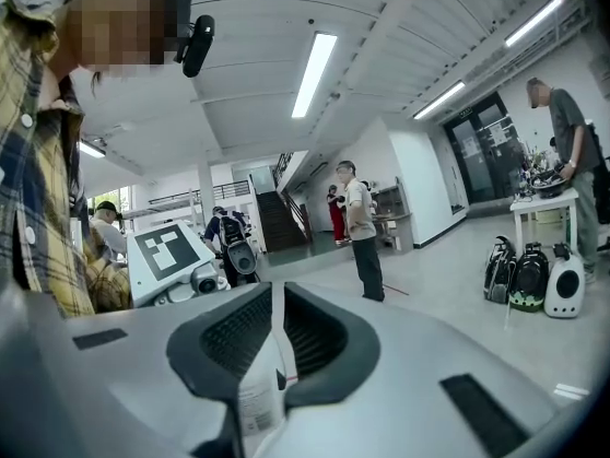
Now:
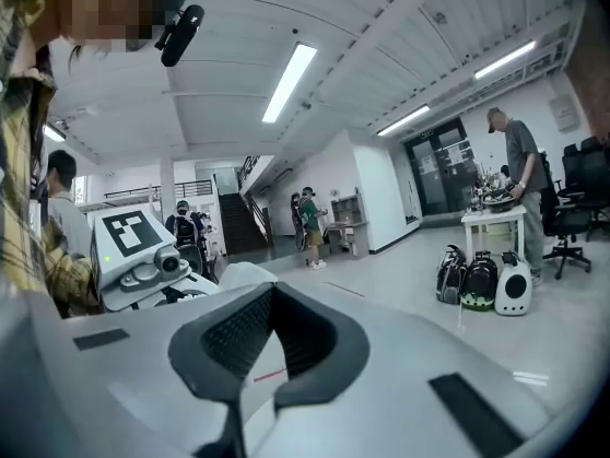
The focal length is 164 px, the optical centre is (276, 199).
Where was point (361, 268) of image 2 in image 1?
[405, 264]
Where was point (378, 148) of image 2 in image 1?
[416, 132]
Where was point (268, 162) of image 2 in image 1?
[302, 157]
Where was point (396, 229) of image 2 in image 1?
[441, 220]
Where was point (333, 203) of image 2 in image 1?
[373, 195]
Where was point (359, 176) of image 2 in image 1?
[398, 165]
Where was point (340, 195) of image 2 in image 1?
[380, 186]
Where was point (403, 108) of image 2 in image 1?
[437, 87]
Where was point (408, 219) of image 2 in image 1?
[454, 208]
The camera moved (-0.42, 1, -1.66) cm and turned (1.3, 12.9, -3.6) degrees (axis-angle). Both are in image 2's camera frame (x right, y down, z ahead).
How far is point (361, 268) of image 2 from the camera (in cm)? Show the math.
Same point in image 1: (405, 264)
Lens distortion: too large to triangulate
Estimated depth: about 253.5 cm
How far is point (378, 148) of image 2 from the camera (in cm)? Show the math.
Same point in image 1: (416, 132)
Lens distortion: too large to triangulate
Estimated depth: about 366.1 cm
